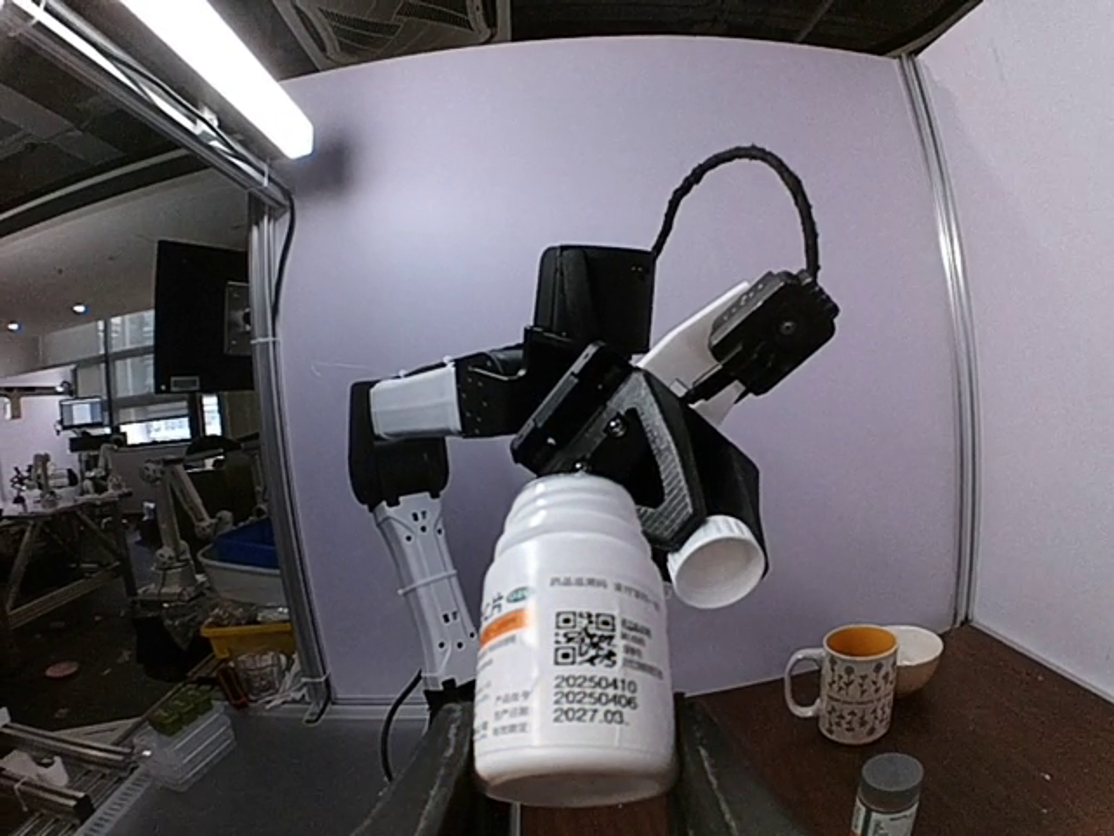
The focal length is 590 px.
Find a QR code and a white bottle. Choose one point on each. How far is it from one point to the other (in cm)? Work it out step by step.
QR code: pixel (582, 634), depth ≈ 8.2 cm
White bottle: pixel (575, 688), depth ≈ 7.6 cm
Difference in the image plane ≈ 0.6 cm
Depth difference = 8.2 − 7.6 = 0.6 cm
Distance = √(difference in the image plane² + depth difference²) = √(0.6² + 0.6²) = 0.8 cm
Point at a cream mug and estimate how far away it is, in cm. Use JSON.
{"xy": [857, 660], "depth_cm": 52.9}
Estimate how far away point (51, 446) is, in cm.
292.1
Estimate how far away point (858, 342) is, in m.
0.78
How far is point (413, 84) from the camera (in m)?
0.72
